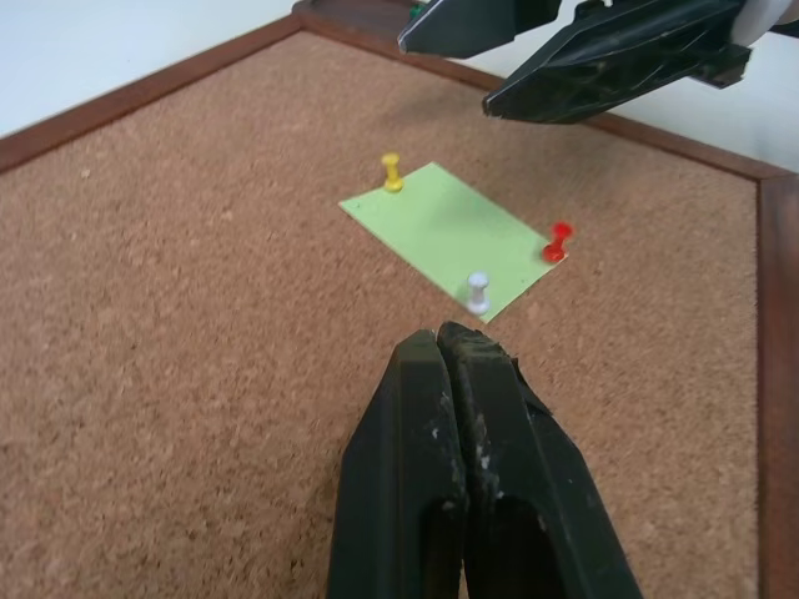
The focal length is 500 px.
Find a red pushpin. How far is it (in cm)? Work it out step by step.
Location: (553, 252)
Edges: (550, 261), (567, 223)
Apparent size = √((567 - 550)² + (261 - 223)²) = 42 px
Actual size ≈ 1.4 cm
Depth = focal length × actual size / apparent size = 500 × 1.4 / 42 = 16.7 cm
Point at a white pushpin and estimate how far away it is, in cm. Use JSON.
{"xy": [478, 305], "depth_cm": 15.5}
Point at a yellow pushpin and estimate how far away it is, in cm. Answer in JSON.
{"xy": [395, 184], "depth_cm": 19.1}
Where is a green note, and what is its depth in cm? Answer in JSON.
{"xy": [445, 227], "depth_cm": 18.1}
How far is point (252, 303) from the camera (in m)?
0.149
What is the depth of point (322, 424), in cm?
12.5
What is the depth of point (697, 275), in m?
0.179
